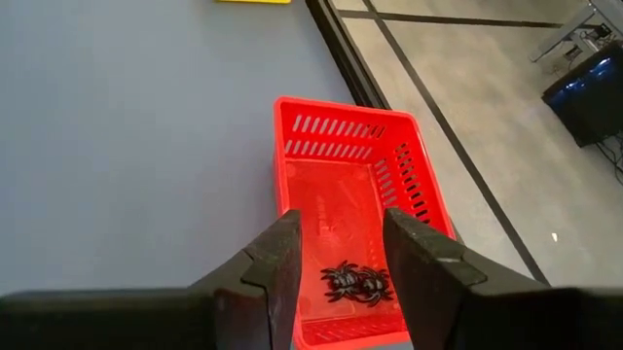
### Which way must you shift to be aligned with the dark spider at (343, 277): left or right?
right

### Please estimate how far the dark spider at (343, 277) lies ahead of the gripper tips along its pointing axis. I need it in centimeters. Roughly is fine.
9

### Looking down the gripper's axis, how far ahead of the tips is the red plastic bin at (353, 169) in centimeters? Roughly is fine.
16

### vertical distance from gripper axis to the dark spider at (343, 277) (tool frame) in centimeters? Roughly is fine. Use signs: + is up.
-9

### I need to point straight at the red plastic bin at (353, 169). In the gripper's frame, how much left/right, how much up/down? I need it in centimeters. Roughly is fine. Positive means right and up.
(3, -4)

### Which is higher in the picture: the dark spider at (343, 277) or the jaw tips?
the jaw tips

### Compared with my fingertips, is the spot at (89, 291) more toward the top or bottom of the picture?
bottom

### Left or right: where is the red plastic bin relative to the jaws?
right

